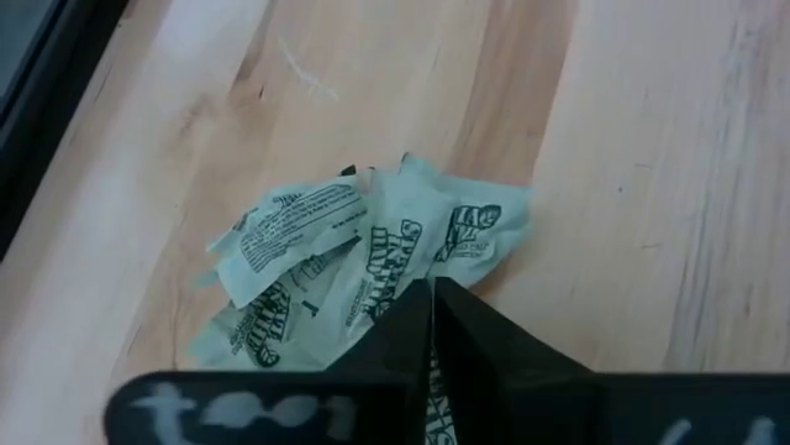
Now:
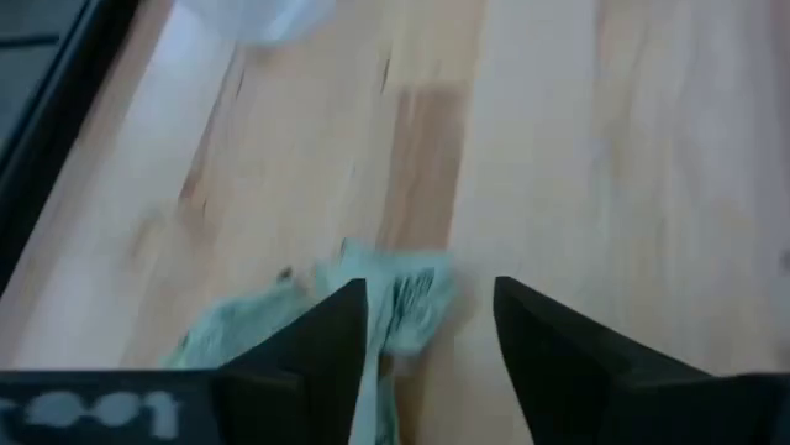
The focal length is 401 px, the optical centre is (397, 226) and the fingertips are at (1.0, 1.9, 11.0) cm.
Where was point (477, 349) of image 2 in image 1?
[537, 291]
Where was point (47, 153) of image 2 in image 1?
[94, 22]
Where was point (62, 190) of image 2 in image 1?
[109, 63]
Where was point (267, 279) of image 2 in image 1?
[328, 174]
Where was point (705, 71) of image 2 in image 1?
out of view
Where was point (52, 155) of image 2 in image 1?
[99, 24]
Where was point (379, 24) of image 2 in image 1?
out of view
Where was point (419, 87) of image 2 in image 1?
out of view
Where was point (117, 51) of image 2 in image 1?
out of view
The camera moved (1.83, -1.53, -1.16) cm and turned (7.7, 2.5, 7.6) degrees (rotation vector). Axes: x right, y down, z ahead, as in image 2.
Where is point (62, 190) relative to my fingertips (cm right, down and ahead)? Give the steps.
Same point in image 1: (109, 63)
Lens distortion: small
With the camera's turn undone = (109, 63) rotated by (-7.7, -2.5, -7.6) degrees = (78, 158)
Disparity in y = 158 - 190 = -32 px
Pixels from centre = 158 - 226 = -68 px
Depth = (focal length × move down - pixels from centre × move ahead) / disparity = (401 × (-1.53) - (-68) × (-1.16)) / (-32) = (-613.53 - 78.88) / (-32) = -692.41 / (-32) = 21.6 cm
Right of the camera ≈ -18.3 cm
Down from the camera ≈ -1.9 cm
From the fingertips = (right, down, depth) - fingertips = (-18.3, -1.9, 21.6) - (1.0, 1.9, 11.0) = (-19.3, -3.8, 10.6) cm
Is that point where the fingertips would close? no
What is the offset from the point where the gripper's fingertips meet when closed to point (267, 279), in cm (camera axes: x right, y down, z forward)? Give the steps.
Same point in image 1: (328, 174)
Lens distortion: small
With the camera's turn undone = (328, 174) rotated by (-7.7, -2.5, -7.6) degrees = (308, 239)
Disparity in x = 308 - 267 = 41 px
Pixels from centre = 308 - 397 = -89 px
Depth = (focal length × move right - pixels from centre × move ahead) / disparity = (401 × 1.83 - (-89) × (-1.16)) / 41 = (733.83 - 103.24) / 41 = 630.59 / 41 = 15.4 cm
Right of the camera = (x - centre x) × depth / focal length = (267 - 397) × 15.4 / 401 = -5.0 cm
Down from the camera = (y - centre y) × depth / focal length = (279 - 226) × 15.4 / 401 = 2.0 cm
From the fingertips = (right, down, depth) - fingertips = (-5.0, 2.0, 15.4) - (1.0, 1.9, 11.0) = (-6.0, 0.1, 4.4) cm
Is that point where the fingertips would close? no
